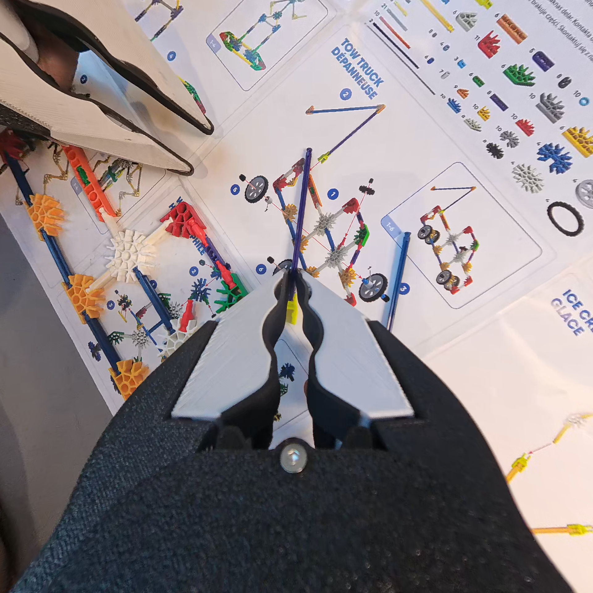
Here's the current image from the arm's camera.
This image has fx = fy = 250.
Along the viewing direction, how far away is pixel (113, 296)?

I'd say 18.5 centimetres.

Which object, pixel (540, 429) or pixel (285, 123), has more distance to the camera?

I think pixel (285, 123).

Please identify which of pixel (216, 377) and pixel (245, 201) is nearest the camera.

Pretty sure it's pixel (216, 377).

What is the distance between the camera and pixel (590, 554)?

I'd estimate 12.1 centimetres.

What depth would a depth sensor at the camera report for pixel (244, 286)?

Somewhere near 16.4 centimetres.

